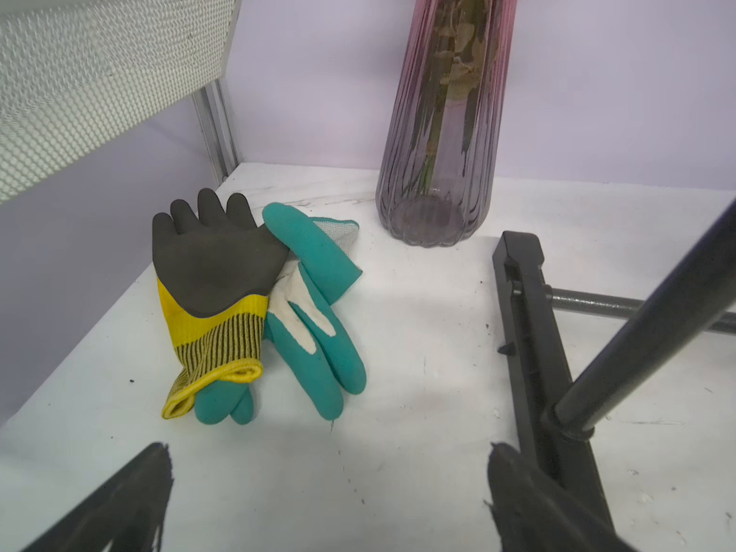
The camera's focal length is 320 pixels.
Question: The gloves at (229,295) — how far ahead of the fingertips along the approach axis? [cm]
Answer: 13.2 cm.

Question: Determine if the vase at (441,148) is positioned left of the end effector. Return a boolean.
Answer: False

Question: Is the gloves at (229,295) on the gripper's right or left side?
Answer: Left.

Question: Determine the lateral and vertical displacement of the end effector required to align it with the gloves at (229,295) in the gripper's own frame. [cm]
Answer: 7.1 cm to the left, then 2.1 cm down.

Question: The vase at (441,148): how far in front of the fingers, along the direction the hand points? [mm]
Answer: 196 mm.

